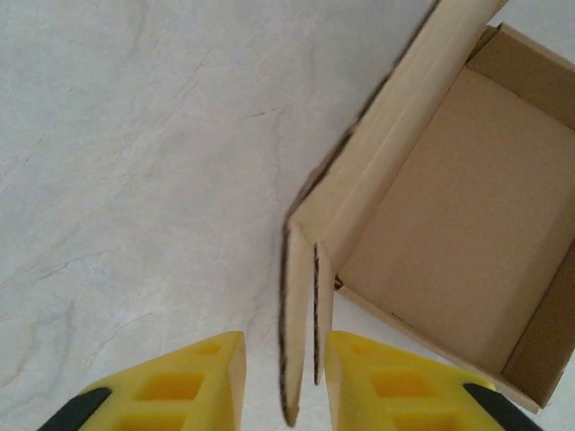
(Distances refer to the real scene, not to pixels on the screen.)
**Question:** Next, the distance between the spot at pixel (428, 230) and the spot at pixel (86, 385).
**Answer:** 0.263 metres

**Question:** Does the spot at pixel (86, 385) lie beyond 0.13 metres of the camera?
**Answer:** yes

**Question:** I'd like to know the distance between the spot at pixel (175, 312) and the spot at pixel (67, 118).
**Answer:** 0.161 metres

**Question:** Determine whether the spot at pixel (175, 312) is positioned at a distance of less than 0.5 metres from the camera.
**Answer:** yes

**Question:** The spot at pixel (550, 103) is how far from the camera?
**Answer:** 0.253 metres

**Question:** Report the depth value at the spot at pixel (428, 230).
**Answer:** 0.252 metres

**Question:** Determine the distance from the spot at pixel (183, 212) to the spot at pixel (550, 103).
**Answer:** 0.277 metres

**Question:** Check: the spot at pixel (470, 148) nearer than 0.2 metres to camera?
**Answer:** no

